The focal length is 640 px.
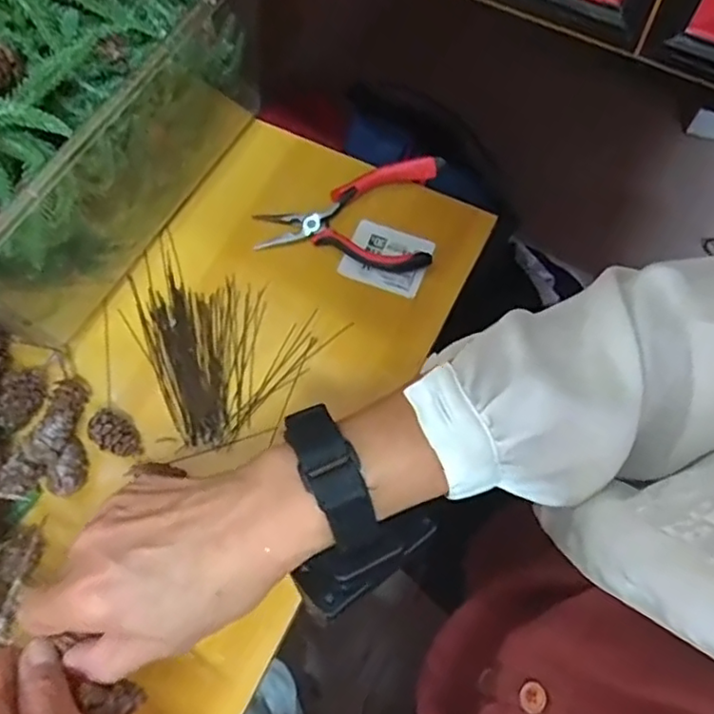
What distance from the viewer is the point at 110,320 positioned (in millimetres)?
455

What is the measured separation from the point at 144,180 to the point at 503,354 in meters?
0.283

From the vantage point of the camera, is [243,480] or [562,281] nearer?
[243,480]

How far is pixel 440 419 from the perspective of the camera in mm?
277

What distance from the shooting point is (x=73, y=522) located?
0.413 m

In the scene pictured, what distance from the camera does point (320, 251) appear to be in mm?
468

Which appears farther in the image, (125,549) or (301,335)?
(301,335)

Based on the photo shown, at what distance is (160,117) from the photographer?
1.341ft

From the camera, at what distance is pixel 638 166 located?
109.1 centimetres

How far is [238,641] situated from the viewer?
0.375 metres

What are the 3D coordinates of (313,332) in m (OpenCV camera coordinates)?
(-0.030, -0.017, 0.446)

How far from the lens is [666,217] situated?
3.770ft

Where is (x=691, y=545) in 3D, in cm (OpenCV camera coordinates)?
(12.0, 6.8, 23.1)

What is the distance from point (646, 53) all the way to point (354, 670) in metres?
0.733

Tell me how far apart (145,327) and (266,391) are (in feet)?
0.327

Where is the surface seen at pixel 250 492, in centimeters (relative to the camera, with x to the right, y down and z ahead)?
(-4.6, 5.9, 28.0)

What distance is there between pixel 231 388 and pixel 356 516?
0.559 feet

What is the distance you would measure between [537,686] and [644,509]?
9.4cm

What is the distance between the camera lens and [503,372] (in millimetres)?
281

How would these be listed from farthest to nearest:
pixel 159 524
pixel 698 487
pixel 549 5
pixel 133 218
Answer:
pixel 133 218 → pixel 549 5 → pixel 159 524 → pixel 698 487

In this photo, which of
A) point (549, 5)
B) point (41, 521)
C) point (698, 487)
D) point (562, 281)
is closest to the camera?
point (698, 487)

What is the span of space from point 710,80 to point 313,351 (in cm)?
27.7

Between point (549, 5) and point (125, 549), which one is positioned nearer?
point (125, 549)
